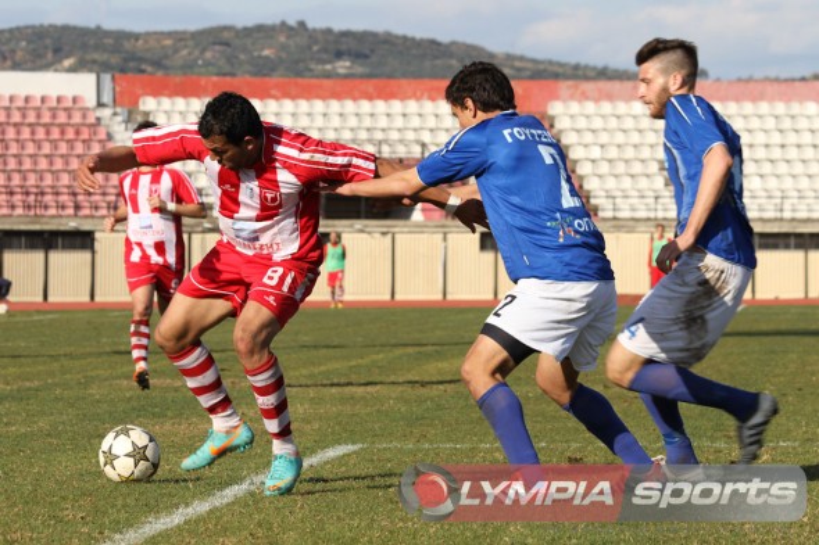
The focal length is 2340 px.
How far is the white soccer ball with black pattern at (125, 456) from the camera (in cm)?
1184.3
